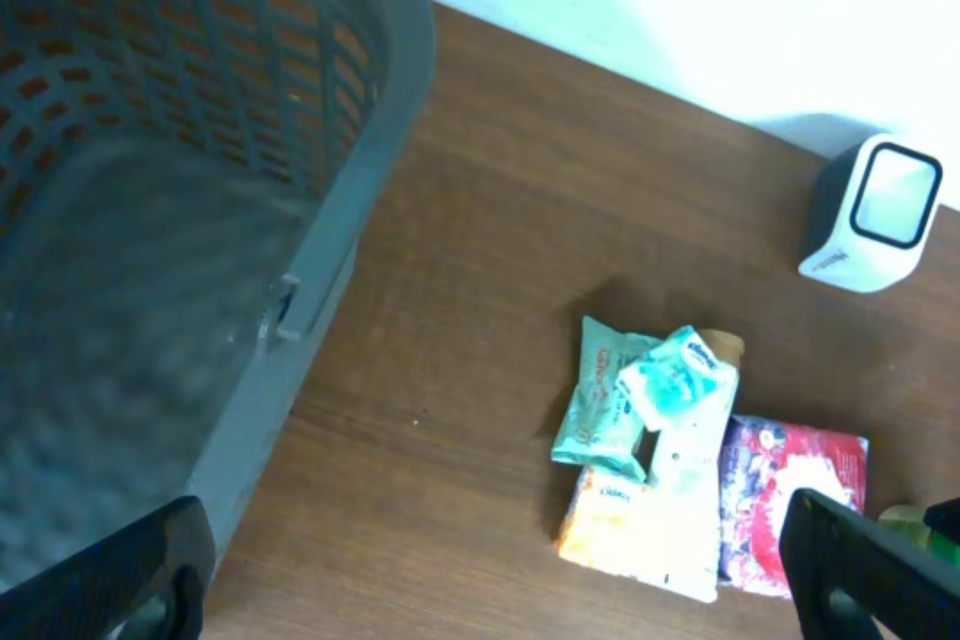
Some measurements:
Measured at the fingertips, my distance to the packet at 600,432 is 37.8cm.
